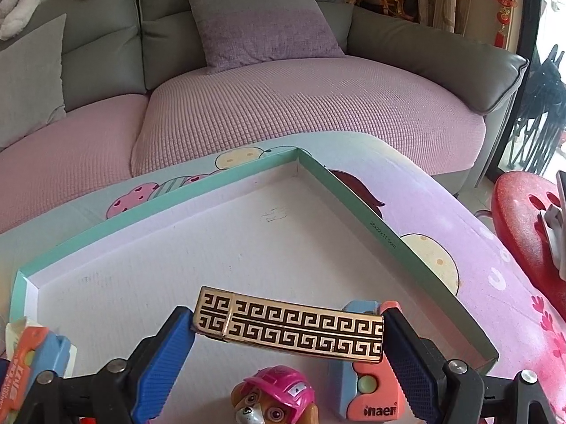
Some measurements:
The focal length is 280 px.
### Teleop here, how wide is the gold patterned bar at (292, 324) so I can set the jaws?
~19 mm

### Need depth of the gold patterned bar at (292, 324) from the camera.
~106 mm

